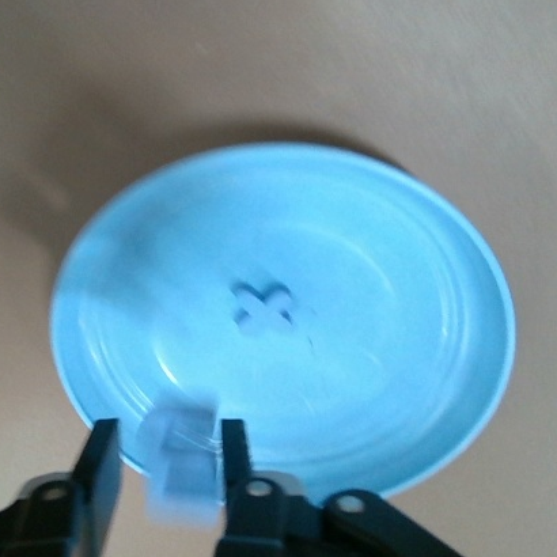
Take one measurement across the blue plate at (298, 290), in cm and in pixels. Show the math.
Physical span ≈ 19.0 cm
Edges: (59, 278), (513, 356)
Span in pixels = √((513 − 59)² + (356 − 278)²) = 461 px
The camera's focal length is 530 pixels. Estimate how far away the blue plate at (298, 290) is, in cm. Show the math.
Distance from the camera = focal length × physical span ÷ span in pixels = 530 × 19.0 ÷ 461 = 21.8 cm
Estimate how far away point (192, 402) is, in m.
0.267
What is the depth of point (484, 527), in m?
0.298
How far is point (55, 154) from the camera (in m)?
0.219
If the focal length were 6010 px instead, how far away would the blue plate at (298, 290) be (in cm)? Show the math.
Distance from the camera = focal length × physical span ÷ span in pixels = 6010 × 19.0 ÷ 461 = 247.7 cm
